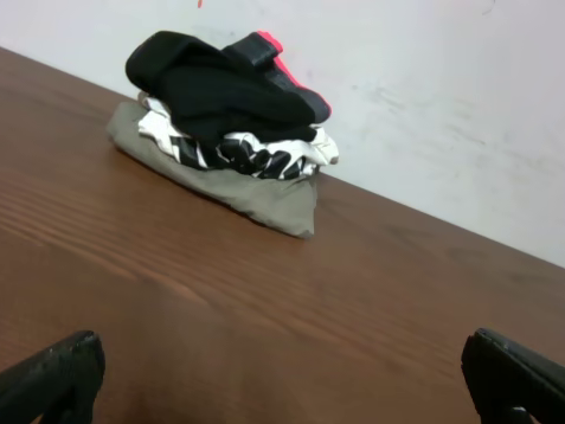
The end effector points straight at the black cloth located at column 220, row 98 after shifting 0.071 m to the left and 0.000 m up.
